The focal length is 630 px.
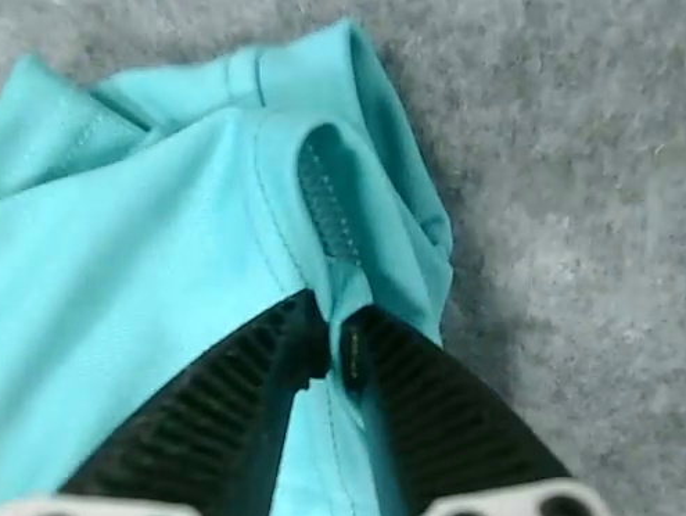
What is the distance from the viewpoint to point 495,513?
0.077 metres

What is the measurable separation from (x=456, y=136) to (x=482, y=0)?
29mm

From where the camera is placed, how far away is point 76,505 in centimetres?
7.9

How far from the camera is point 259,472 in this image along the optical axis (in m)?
0.094

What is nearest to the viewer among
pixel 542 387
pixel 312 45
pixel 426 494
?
pixel 426 494

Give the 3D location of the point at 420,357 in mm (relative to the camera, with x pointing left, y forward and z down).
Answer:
(-14, 111, 17)

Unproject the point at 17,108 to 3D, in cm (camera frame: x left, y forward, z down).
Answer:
(7.0, 13.8, -3.2)

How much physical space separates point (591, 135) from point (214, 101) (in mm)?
83

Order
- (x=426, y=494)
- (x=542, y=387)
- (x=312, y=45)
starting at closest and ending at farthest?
(x=426, y=494) < (x=312, y=45) < (x=542, y=387)

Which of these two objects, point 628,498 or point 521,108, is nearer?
point 521,108

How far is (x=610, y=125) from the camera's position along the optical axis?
136 mm

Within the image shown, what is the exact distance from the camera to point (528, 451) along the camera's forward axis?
0.089 m

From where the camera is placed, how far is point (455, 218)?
0.490 ft

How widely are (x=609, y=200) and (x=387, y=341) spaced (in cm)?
6.6

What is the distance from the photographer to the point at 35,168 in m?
0.145

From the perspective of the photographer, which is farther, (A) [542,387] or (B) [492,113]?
(A) [542,387]

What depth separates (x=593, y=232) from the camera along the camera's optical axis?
0.477 ft

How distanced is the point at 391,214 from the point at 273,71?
0.124 feet

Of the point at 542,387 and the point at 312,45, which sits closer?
the point at 312,45

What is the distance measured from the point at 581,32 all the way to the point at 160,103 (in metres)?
0.091

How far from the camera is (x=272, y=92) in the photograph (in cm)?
12.9

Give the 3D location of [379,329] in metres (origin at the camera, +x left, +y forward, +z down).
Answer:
(-0.007, 0.120, 0.013)
